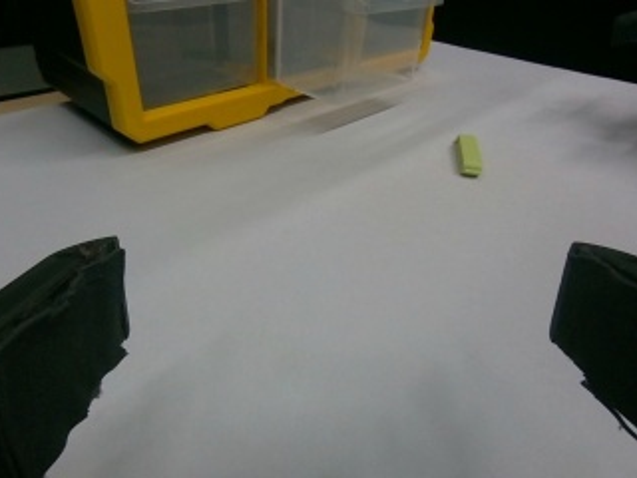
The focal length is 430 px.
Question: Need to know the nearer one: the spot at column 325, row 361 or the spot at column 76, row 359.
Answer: I'd say the spot at column 76, row 359.

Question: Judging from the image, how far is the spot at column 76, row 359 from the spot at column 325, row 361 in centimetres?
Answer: 11.3cm

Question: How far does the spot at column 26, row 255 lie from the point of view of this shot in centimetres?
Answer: I'd say 20.4cm.

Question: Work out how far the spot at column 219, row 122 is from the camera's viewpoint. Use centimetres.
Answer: The camera is 34.1cm from the spot at column 219, row 122.

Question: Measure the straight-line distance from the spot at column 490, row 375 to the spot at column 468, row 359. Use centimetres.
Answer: roughly 1.0cm

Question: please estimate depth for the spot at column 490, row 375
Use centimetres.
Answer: 17.4cm or so.

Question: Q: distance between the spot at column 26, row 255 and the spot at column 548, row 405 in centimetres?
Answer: About 23.9cm apart.

